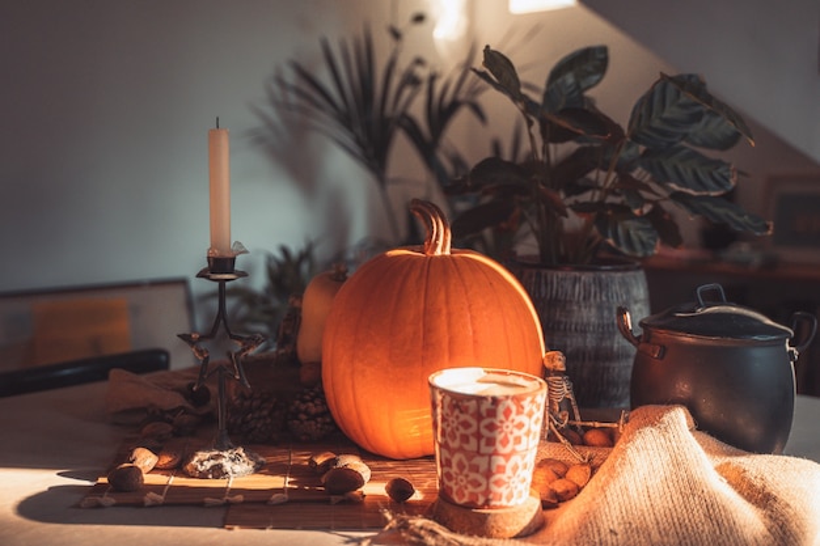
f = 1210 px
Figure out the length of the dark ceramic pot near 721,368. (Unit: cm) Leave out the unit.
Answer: 17.5
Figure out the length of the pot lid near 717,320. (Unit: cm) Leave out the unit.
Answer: 13.9
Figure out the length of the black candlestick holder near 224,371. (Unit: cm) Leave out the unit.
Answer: 19.6
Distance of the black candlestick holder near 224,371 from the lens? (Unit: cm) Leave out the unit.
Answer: 110.1
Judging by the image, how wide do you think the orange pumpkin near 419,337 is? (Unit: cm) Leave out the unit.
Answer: 19.9
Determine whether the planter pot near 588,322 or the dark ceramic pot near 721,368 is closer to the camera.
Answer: dark ceramic pot
